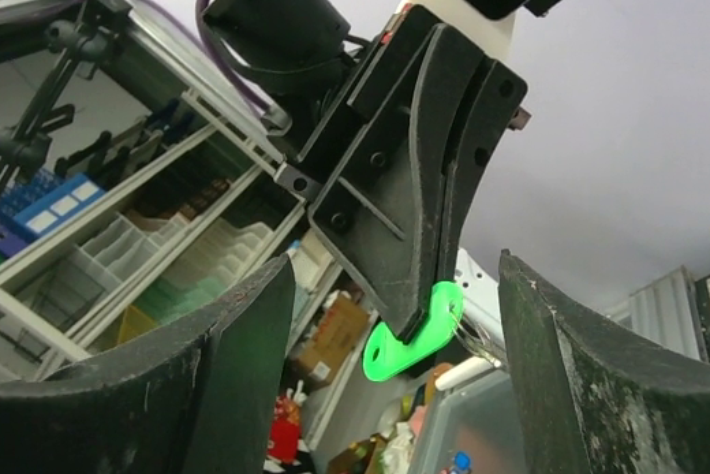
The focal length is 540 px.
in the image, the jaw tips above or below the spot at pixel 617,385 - above
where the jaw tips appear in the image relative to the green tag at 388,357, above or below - above
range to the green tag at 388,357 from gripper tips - 4.0 cm
